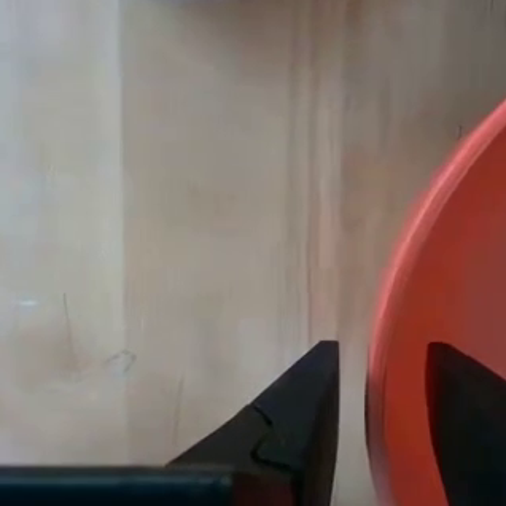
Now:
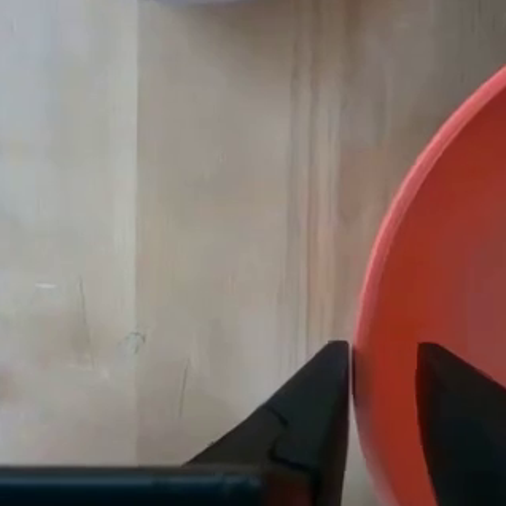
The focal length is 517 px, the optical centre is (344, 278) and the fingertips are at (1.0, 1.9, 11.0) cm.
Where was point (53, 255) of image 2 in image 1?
[33, 270]
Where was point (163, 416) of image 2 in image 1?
[155, 439]
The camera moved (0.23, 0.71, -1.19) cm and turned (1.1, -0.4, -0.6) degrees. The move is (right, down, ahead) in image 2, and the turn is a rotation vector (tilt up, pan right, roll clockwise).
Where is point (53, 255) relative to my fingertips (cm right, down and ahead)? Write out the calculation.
Same point in image 1: (33, 270)
Lens distortion: small
Corrected for the turn = (33, 270) rotated by (-1.1, 0.4, 0.6) degrees = (38, 277)
Disparity in y = 277 - 255 = 22 px
Pixels from centre = 277 - 278 = -1 px
Depth = (focal length * move down - pixels from centre * move ahead) / disparity = (517 * 0.71 - (-1) * (-1.19)) / 22 = (367.07 - 1.19) / 22 = 365.88 / 22 = 16.6 cm
Right of the camera = (x - centre x) * depth / focal length = (53 - 344) * 16.6 / 517 = -9.3 cm
Down from the camera = (y - centre y) * depth / focal length = (255 - 278) * 16.6 / 517 = -0.7 cm
From the fingertips = (right, down, depth) - fingertips = (-9.3, -0.7, 16.6) - (1.0, 1.9, 11.0) = (-10.3, -2.6, 5.6) cm
Would closing now pinch that exact spot? no
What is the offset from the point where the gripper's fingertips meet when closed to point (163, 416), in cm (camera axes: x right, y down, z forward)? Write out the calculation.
Same point in image 1: (155, 439)
Lens distortion: small
Corrected for the turn = (155, 439) rotated by (-1.1, 0.4, 0.6) degrees = (156, 448)
Disparity in y = 448 - 416 = 32 px
Pixels from centre = 448 - 278 = 170 px
Depth = (focal length * move down - pixels from centre * move ahead) / disparity = (517 * 0.71 - 170 * (-1.19)) / 32 = (367.07 - (-202.3)) / 32 = 569.37 / 32 = 17.8 cm
Right of the camera = (x - centre x) * depth / focal length = (163 - 344) * 17.8 / 517 = -6.2 cm
Down from the camera = (y - centre y) * depth / focal length = (416 - 278) * 17.8 / 517 = 4.8 cm
From the fingertips = (right, down, depth) - fingertips = (-6.2, 4.8, 17.8) - (1.0, 1.9, 11.0) = (-7.2, 2.9, 6.8) cm
Would closing now pinch that exact spot? no
